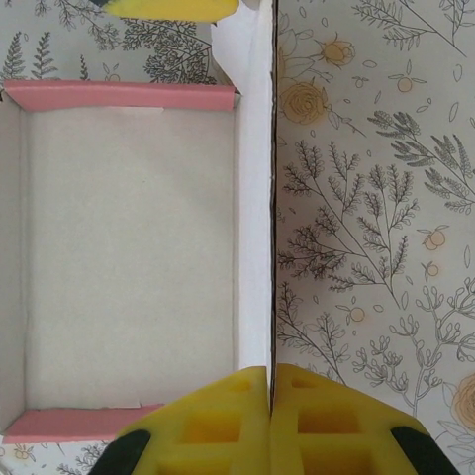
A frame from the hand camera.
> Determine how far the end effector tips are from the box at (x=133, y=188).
~7.3 inches
